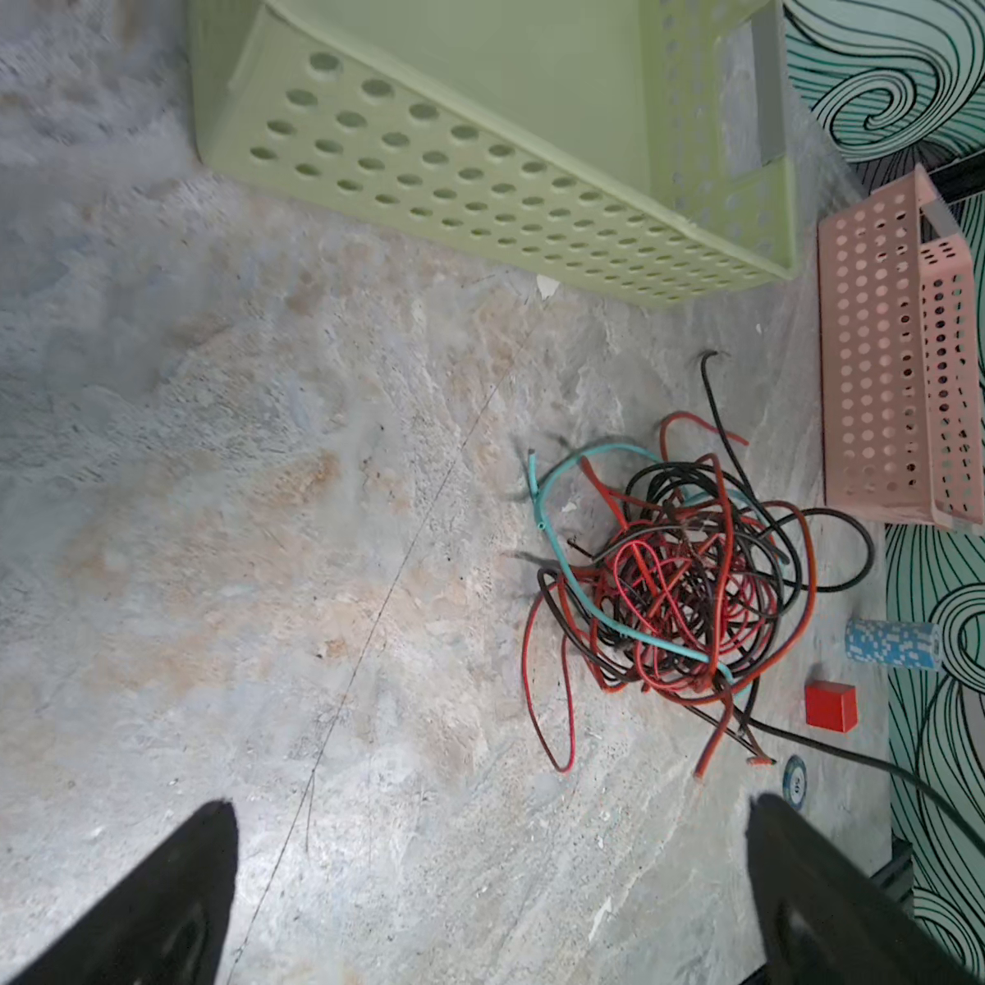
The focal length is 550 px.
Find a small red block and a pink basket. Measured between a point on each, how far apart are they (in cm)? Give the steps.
Small red block: at (832, 699), depth ≈ 45.5 cm
Pink basket: at (898, 295), depth ≈ 47.3 cm
Offset across the image ≈ 32.5 cm
Depth offset = 47.3 - 45.5 = 1.8 cm
Total distance = sqrt(offset across the image^2 + depth offset^2) = sqrt(32.5^2 + 1.8^2) = 32.5 cm
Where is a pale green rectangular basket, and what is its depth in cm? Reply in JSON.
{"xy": [515, 128], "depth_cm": 16.5}
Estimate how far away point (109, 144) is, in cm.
17.0
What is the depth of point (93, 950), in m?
0.06
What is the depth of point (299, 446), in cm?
20.3
